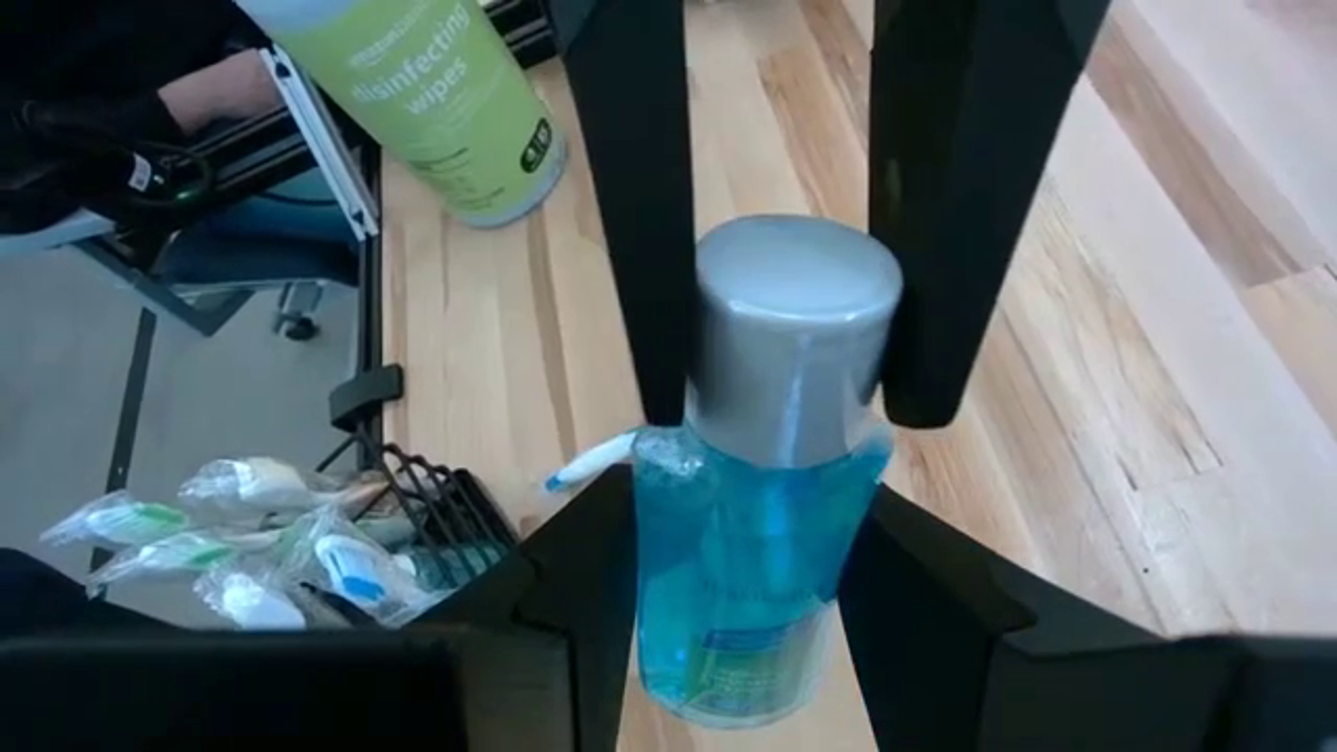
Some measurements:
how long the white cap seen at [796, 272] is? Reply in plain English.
My estimate is 2.7 cm.
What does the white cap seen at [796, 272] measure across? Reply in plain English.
I'd say 1.8 cm.
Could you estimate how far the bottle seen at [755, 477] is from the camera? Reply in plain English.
Looks like 7.5 cm.
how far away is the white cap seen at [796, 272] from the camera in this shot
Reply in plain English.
Looks like 6.7 cm.
